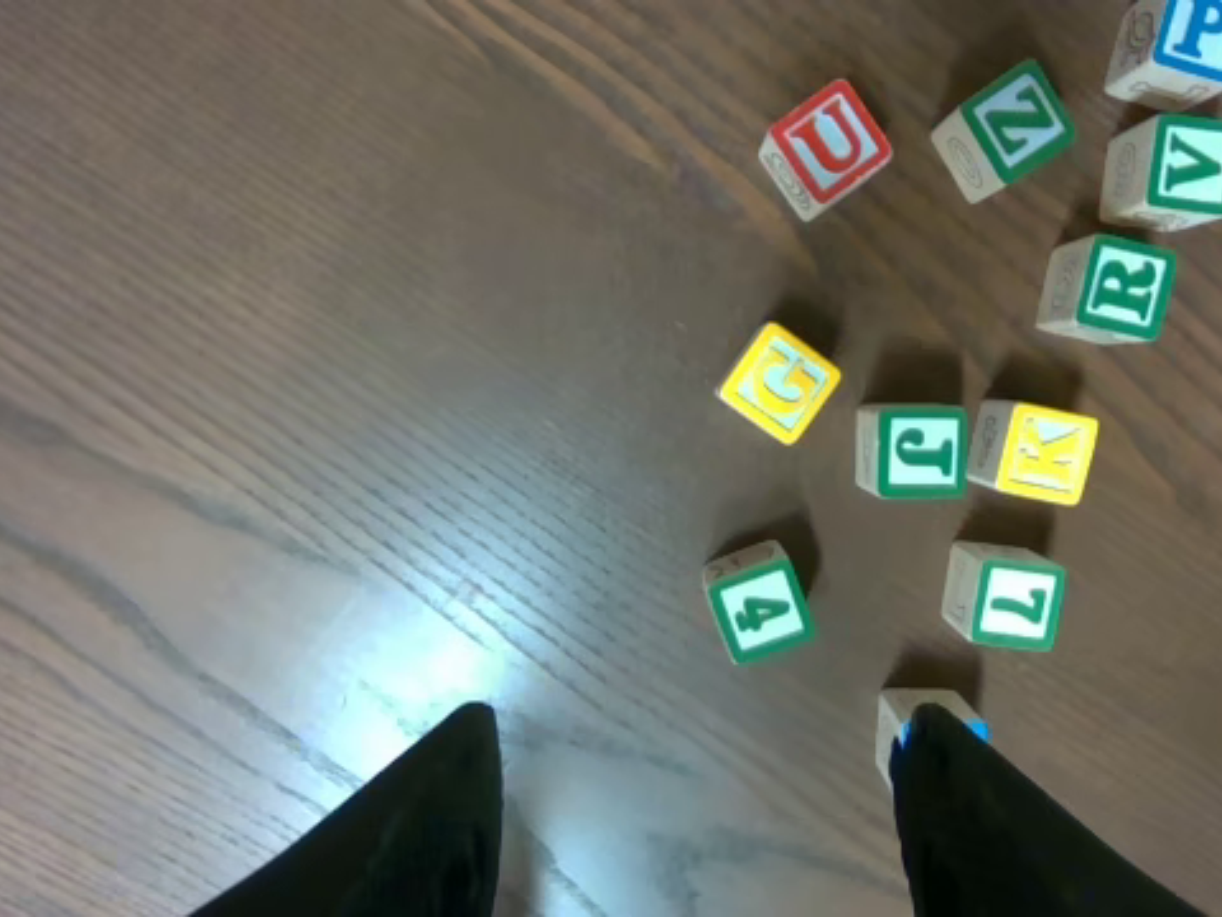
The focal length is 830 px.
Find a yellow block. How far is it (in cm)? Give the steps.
Pixel: (780, 383)
Edges: (743, 357), (818, 410)
Span in pixels = √((818 − 743)² + (410 − 357)²) = 92 px
True span ≈ 3.0 cm
Depth = focal length × true span ÷ span in pixels = 830 × 3.0 ÷ 92 = 27.1 cm
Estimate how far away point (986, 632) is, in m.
0.279
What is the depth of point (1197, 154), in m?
0.265
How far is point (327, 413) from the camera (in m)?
0.293
